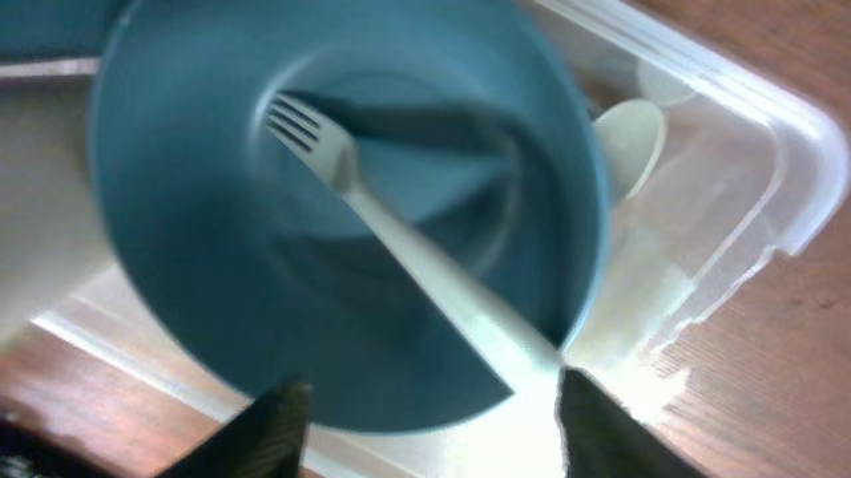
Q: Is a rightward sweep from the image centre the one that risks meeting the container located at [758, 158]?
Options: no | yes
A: yes
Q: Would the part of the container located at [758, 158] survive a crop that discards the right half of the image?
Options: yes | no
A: no
